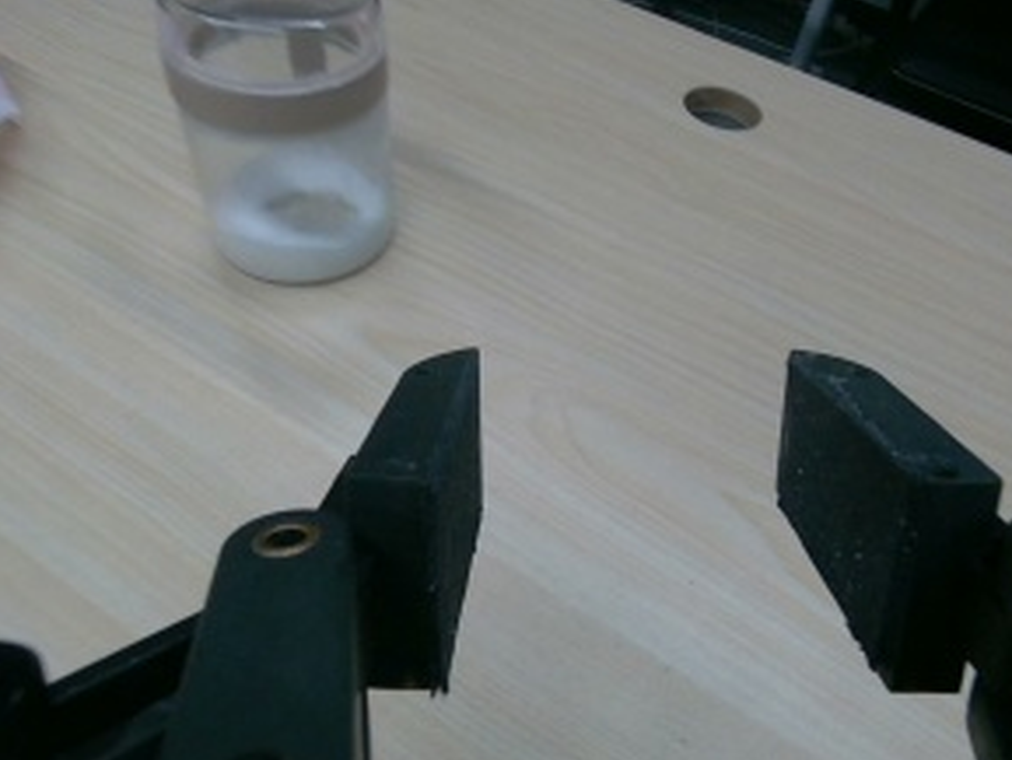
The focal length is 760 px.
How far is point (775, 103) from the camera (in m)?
0.48
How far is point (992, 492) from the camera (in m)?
0.07
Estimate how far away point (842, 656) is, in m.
0.25
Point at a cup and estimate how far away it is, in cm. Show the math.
Position in the image: (281, 120)
Opposite edges: (186, 135), (385, 95)
Apparent span = sqrt((385 - 186)^2 + (135 - 95)^2) = 203 px
Physical span ≈ 7.3 cm
Distance = focal length * physical span / apparent span = 760 * 7.3 / 203 = 27.3 cm
